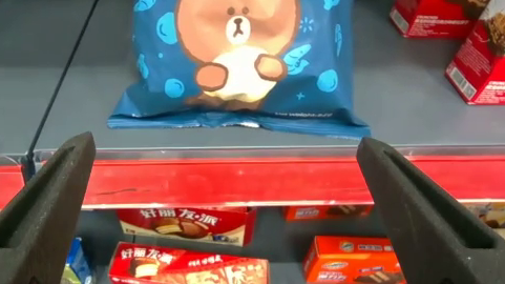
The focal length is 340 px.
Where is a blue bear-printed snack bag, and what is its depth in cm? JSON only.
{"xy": [242, 27], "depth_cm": 23.7}
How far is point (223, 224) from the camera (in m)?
0.622
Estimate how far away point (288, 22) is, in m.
0.239
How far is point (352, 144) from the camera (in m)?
0.274
